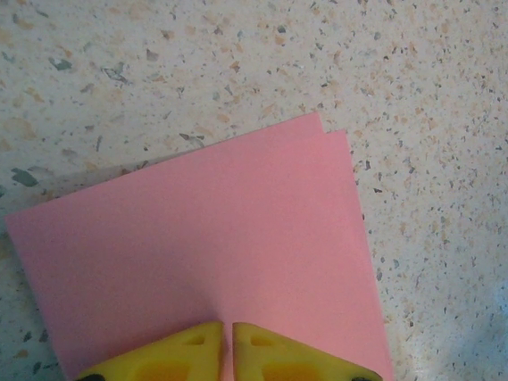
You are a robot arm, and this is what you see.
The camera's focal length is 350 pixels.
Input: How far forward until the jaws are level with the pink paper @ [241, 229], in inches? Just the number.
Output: 0.7
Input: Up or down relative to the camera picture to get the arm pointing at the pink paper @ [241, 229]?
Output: up
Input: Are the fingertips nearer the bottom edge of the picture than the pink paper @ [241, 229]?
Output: yes
